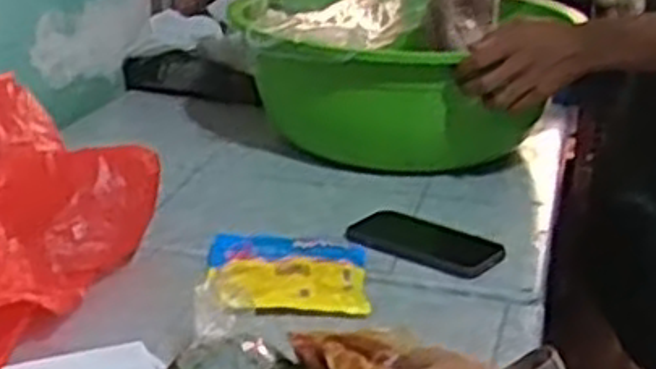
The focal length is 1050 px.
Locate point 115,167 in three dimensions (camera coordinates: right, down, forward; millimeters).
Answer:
(-195, -16, 960)

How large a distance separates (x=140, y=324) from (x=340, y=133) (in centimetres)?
44.8

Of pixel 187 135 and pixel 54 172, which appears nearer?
pixel 54 172

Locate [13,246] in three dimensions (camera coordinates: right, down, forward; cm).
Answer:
(-25.5, 5.1, 84.9)

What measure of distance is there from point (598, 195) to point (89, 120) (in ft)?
2.215

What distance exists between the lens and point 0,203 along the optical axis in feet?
2.831

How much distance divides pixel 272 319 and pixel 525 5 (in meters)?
0.689

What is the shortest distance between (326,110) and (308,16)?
0.127 meters

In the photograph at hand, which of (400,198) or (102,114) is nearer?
(400,198)

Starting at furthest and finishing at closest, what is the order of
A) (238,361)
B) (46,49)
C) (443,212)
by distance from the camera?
1. (46,49)
2. (443,212)
3. (238,361)

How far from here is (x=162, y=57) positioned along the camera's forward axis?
59.72 inches

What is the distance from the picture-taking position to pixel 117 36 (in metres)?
1.487

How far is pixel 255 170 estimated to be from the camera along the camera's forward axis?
1.260 m

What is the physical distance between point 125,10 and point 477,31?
0.518 meters

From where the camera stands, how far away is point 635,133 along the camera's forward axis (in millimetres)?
1207

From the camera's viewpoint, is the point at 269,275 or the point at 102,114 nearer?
the point at 269,275

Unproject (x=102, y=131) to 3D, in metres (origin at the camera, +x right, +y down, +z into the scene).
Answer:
(-0.293, -0.069, 1.360)

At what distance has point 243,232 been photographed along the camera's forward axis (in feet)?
3.336

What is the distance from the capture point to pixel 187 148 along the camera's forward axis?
1324mm

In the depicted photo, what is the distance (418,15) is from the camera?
1436 mm

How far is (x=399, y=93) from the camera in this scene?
1176 millimetres

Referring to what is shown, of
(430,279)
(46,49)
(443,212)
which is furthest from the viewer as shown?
(46,49)
